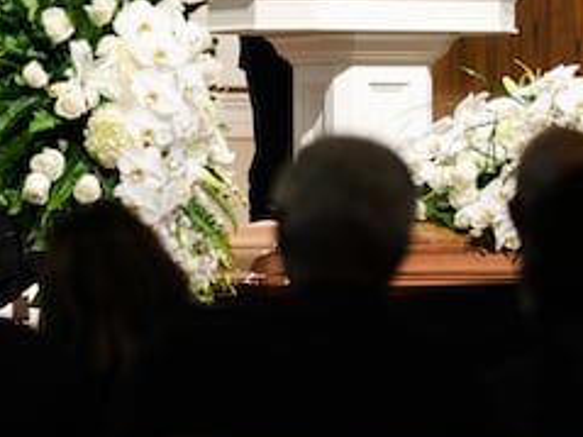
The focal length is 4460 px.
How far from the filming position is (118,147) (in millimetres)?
9048

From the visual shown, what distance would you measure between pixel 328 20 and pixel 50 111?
1.29 m

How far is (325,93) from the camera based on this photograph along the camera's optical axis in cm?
1075

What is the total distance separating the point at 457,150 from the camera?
9.36m

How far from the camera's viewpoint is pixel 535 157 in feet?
20.1

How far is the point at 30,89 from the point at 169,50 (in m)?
0.38

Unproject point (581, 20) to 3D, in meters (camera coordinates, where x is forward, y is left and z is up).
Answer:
(14.12, -0.92, 0.63)

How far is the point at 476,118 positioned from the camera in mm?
9369

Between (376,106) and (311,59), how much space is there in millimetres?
228

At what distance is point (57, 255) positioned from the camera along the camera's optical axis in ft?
19.1

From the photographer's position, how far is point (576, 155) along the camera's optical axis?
19.4ft

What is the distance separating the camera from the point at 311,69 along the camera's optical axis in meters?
10.8

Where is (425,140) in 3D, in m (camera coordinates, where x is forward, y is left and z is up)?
(9.64, -0.29, 0.17)

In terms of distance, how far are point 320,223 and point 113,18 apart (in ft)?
15.5

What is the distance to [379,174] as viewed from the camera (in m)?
4.70

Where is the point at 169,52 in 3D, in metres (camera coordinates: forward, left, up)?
(9.11, 0.25, 0.34)

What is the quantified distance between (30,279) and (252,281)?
6.80ft

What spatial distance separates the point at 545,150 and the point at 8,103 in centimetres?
334
